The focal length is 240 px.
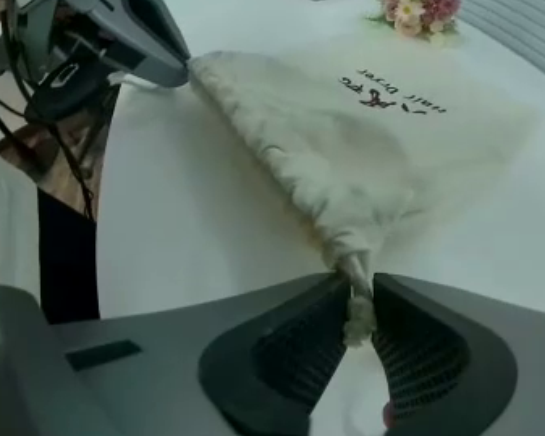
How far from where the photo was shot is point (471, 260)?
123 mm

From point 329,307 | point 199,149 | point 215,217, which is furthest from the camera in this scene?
point 199,149

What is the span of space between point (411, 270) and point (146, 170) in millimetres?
211

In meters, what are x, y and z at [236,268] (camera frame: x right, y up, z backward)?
(-0.022, -0.030, -0.157)

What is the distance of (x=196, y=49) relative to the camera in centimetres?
29.4

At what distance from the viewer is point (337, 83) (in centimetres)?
20.5

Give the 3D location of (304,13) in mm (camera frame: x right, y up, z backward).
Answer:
(29, 333, -317)

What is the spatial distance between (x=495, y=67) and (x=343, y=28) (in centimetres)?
24.4

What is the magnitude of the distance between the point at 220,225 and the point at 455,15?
403 millimetres

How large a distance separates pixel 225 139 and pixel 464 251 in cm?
20.0

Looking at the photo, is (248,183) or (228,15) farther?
(228,15)

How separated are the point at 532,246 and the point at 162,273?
25.4 cm

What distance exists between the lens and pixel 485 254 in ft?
0.400

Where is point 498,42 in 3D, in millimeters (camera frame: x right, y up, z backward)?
(393, 310, -232)

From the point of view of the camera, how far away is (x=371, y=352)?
132 mm

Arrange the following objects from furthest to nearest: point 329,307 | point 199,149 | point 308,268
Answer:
1. point 199,149
2. point 308,268
3. point 329,307

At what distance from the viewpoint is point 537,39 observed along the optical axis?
167 millimetres

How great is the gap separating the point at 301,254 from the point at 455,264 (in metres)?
0.097

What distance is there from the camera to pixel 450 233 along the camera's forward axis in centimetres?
13.4

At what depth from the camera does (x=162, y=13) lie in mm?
179

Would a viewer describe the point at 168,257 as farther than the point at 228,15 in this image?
No

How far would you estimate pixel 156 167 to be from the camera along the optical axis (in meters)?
0.205

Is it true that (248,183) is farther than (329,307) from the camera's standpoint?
Yes
